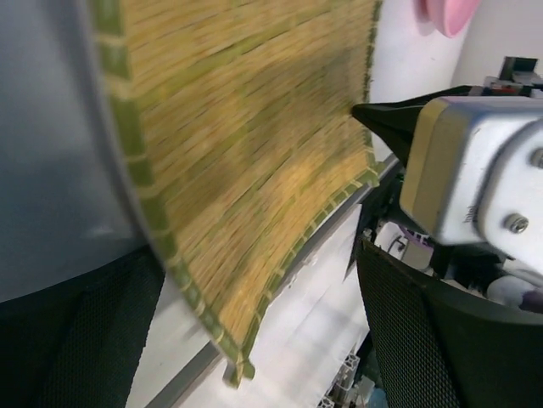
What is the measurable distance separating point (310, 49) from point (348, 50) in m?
0.048

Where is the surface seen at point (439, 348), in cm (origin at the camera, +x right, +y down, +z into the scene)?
(3.7, 3.1, 7.3)

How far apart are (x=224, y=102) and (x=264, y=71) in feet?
0.096

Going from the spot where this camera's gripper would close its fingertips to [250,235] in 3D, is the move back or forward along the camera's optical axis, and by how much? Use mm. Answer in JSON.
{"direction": "forward", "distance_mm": 45}

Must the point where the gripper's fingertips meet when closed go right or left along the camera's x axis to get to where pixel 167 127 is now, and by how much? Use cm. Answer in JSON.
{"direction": "left", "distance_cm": 3.3}

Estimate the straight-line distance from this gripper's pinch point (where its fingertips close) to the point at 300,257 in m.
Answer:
0.143

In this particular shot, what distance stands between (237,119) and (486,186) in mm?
103

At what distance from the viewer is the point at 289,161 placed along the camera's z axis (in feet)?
0.677

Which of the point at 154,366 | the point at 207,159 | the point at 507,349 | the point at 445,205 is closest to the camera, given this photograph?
the point at 507,349

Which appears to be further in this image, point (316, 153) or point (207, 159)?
point (316, 153)

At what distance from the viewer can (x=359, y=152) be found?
0.951 ft

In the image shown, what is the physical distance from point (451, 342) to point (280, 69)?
5.63 inches

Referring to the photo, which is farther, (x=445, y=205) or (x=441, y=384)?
(x=445, y=205)

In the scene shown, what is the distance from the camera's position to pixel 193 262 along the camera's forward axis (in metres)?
0.159

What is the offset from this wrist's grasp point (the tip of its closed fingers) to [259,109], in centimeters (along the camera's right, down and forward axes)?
(0.0, -6.5, 1.5)

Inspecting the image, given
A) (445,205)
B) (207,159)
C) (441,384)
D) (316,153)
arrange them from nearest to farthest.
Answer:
1. (441,384)
2. (445,205)
3. (207,159)
4. (316,153)

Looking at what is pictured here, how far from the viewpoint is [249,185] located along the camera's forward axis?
7.05 inches

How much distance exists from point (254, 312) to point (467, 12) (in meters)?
0.380

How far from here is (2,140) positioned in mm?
85

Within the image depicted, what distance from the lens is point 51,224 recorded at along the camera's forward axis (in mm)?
104

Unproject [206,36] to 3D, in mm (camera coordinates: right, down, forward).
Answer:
(-24, -64, 123)

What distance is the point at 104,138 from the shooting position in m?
0.108

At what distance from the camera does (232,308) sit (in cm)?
19.5

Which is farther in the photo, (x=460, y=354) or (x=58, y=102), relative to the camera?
(x=58, y=102)

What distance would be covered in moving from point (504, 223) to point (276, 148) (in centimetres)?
11.9

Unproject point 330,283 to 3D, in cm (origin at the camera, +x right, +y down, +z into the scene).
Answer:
(6.8, 8.8, 38.7)

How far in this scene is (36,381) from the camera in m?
0.069
